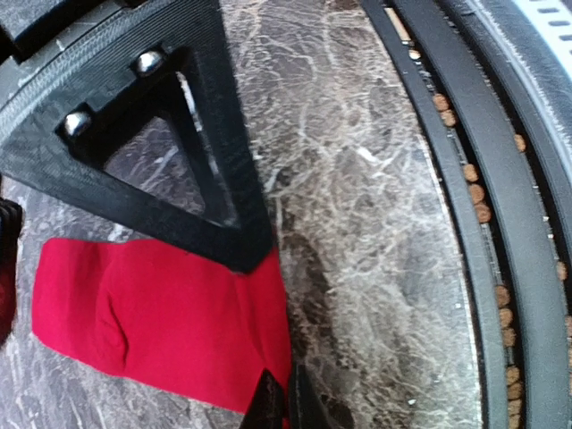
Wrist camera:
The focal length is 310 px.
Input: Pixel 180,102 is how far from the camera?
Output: About 83 mm.
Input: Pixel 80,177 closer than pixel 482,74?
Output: Yes.
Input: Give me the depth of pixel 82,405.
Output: About 150 mm.
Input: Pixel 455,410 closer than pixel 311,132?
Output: Yes.
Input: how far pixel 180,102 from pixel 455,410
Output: About 144 mm.
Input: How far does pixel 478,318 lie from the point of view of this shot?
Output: About 93 mm.
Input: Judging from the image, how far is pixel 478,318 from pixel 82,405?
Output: About 232 mm.
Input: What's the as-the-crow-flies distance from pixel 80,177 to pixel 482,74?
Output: About 162 mm.
